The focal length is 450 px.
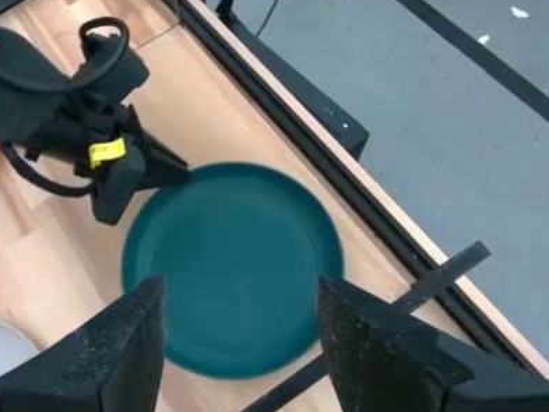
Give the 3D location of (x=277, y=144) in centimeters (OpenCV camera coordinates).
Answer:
(0.1, -6.5, 49.0)

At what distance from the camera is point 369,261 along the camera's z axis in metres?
0.439

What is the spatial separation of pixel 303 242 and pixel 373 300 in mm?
329

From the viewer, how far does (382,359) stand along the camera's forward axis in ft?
0.258

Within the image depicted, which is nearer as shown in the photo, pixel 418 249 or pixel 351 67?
pixel 418 249

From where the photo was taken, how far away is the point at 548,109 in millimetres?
1626

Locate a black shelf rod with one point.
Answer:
[302,380]

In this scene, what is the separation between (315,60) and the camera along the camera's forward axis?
5.519ft

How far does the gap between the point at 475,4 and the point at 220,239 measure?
175.0cm

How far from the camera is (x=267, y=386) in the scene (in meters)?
0.430

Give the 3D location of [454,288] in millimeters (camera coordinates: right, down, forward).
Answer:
(165, 77, 453)

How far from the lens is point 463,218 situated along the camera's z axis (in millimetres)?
1469

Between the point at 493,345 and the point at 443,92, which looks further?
the point at 443,92

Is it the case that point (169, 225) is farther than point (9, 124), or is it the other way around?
point (169, 225)

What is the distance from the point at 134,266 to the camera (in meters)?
0.397

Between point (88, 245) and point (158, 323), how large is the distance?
0.432 meters

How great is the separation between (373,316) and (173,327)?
333 millimetres

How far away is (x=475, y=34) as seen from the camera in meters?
1.737
